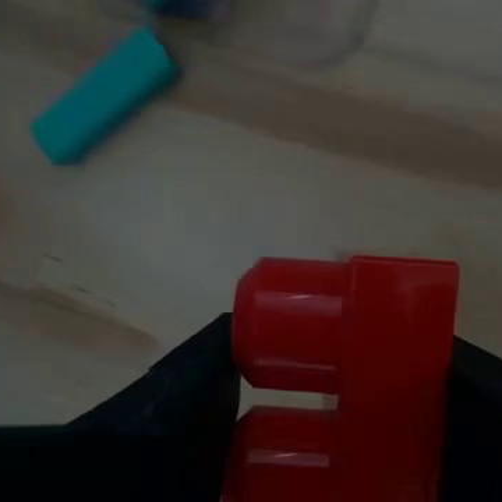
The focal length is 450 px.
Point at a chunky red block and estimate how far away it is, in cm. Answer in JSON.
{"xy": [345, 326], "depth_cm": 7.9}
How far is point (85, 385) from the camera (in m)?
0.230
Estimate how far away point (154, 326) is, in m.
0.223
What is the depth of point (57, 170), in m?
0.230
